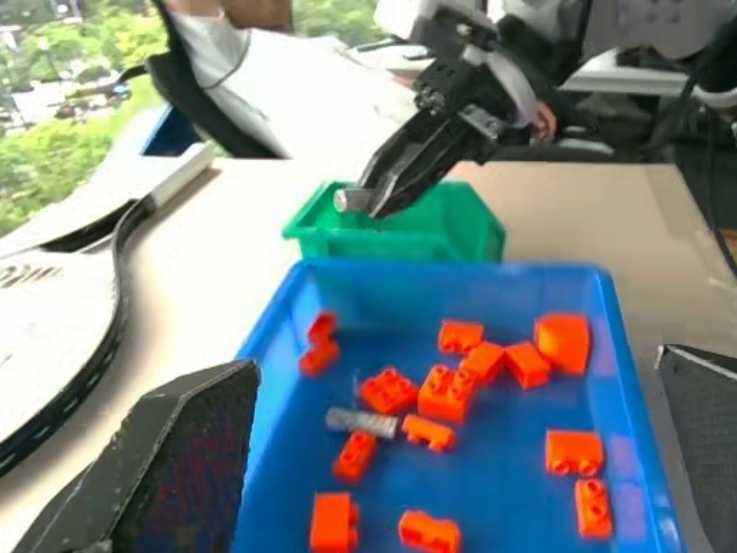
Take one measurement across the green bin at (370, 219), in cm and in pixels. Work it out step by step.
Physical size ~ 17.1 cm
Edge pixels: (293, 218), (500, 223)
Apparent size = sqrt((500 - 293)**2 + (223 - 218)**2) = 207 px
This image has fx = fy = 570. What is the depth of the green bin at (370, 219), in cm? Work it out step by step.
Depth = focal length * physical size / apparent size = 570 * 17.1 / 207 = 47.1 cm
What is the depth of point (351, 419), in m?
0.340
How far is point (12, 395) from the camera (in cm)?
38.7
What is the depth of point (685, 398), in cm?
9.1
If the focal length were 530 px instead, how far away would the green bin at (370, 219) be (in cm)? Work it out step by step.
Depth = focal length * physical size / apparent size = 530 * 17.1 / 207 = 43.8 cm
